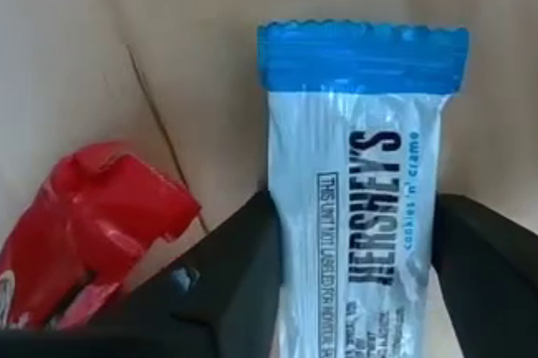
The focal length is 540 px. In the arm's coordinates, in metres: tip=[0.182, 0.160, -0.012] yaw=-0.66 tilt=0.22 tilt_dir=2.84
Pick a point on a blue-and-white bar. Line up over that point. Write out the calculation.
Blue-and-white bar: pixel (356, 239)
Going straight down, the gripper lands at: (371, 219)
Error right in the image ≈ -0.001 m
Error up in the image ≈ 0.005 m (as if seen from straight overhead; perspective puts the point's pixel below the landing spot)
Image right, in the arm's axes = (cos(yaw), sin(yaw)) = (cos(-0.66), sin(-0.66)) = (0.790, -0.613)
Image up, in the arm's axes = (-sin(yaw), cos(yaw)) = (0.613, 0.790)
Move = error right · image right + error up · image up = -0.001 · (0.790, -0.613) + 0.005 · (0.613, 0.790) = (0.002, 0.005) m
New position = tip + move = (0.182, 0.160) + (0.002, 0.005) = (0.184, 0.165) m
Length of the move = √(0.002² + 0.005²) = 0.005 m
Lined up before moving (within 0.02 m)? 0.005 < 0.02, so yes
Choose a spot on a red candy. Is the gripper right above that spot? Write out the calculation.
Red candy: pixel (76, 249)
Going straight down, the gripper lands at: (371, 219)
Error right in the image ≈ -0.047 m
Error up in the image ≈ 0.007 m (as if seen from straight overhead; perspective puts the point's pixel below the landing spot)
Image right, in the arm's axes = (cos(yaw), sin(yaw)) = (cos(-0.66), sin(-0.66)) = (0.790, -0.613)
Image up, in the arm's axes = (-sin(yaw), cos(yaw)) = (0.613, 0.790)
Move = error right · image right + error up · image up = -0.047 · (0.790, -0.613) + 0.007 · (0.613, 0.790) = (-0.033, 0.034) m
New position = tip + move = (0.182, 0.160) + (-0.033, 0.034) = (0.149, 0.194) m
Length of the move = √((-0.033)² + 0.034²) = 0.047 m
Lined up (within 0.02 m)? 0.047 ≥ 0.02, so no
